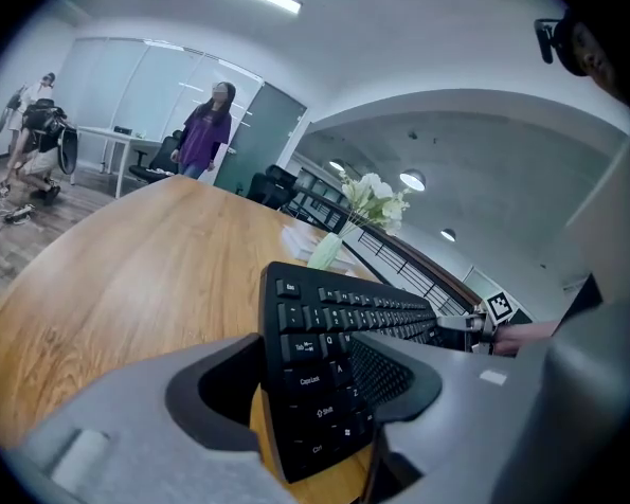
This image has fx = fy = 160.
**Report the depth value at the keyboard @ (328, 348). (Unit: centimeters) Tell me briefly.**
10.1 cm or so.

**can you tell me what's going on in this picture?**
a gripper is at a wooden table in a bright office-like room, with a keyboard between its jaws, a vase of white flowers behind it and a few people around.

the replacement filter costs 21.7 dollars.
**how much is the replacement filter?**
the replacement filter costs 21.7 dollars.

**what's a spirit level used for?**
it's used to check whether a surface is perfectly horizontal or vertical.

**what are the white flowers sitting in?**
a pale green vase

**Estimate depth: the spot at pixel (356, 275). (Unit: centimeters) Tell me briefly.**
Looks like 64.0 cm.

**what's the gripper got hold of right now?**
a black keyboard

